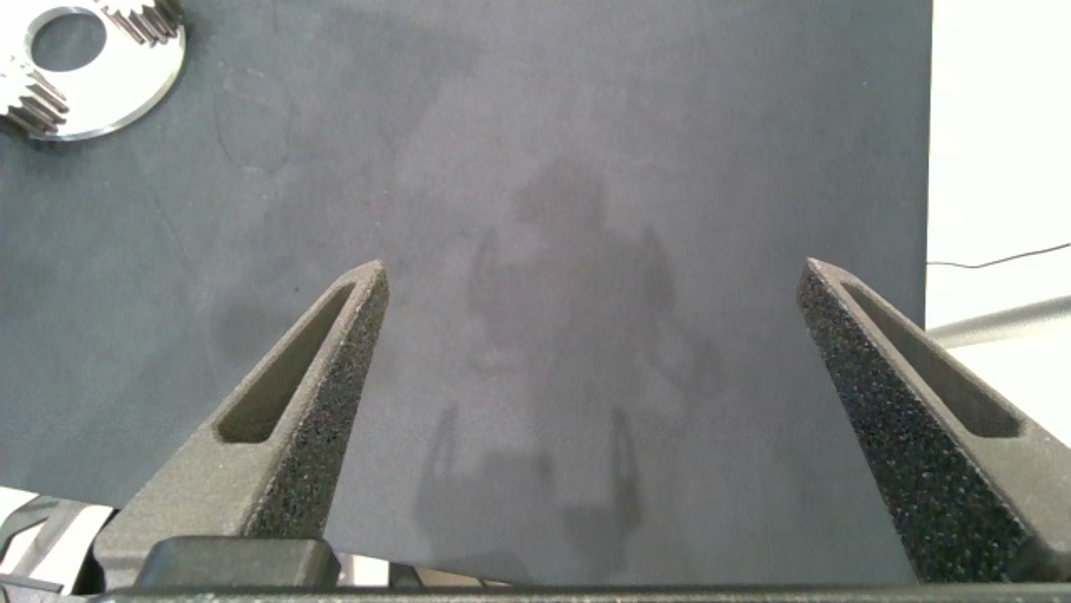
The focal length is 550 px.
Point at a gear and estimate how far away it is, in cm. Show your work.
Position in the image: (30, 99)
Opposite edges: (34, 69), (34, 136)
Span in pixels = 136 - 69 = 67 px
Physical span ≈ 3.9 cm
Depth = focal length * physical span / span in pixels = 550 * 3.9 / 67 = 32.0 cm
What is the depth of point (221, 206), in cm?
34.3
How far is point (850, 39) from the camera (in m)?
0.409
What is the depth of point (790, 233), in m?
0.367
